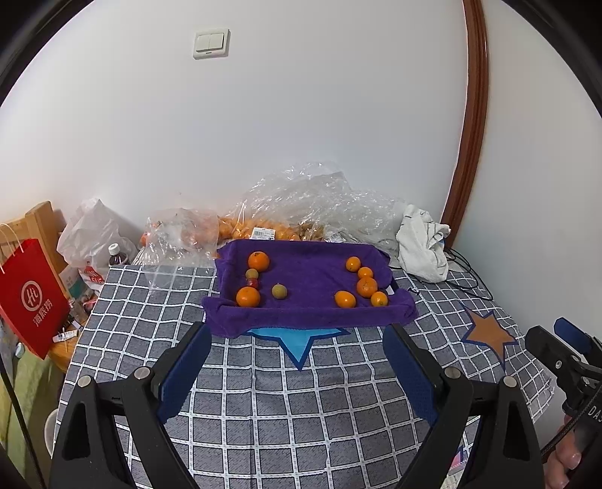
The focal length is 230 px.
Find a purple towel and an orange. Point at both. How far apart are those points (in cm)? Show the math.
Purple towel: pixel (310, 269), depth ~ 49.1 cm
Orange: pixel (247, 298), depth ~ 37.0 cm
Difference across the image ~ 11.7 cm
Depth difference = 49.1 - 37.0 = 12.1 cm
Total distance = sqrt(difference across the image**2 + depth difference**2) = sqrt(11.7**2 + 12.1**2) = 16.8 cm
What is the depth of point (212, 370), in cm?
28.1
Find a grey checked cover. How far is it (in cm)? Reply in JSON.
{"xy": [258, 421], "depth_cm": 22.8}
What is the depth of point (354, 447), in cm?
20.8
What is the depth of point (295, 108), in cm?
48.5
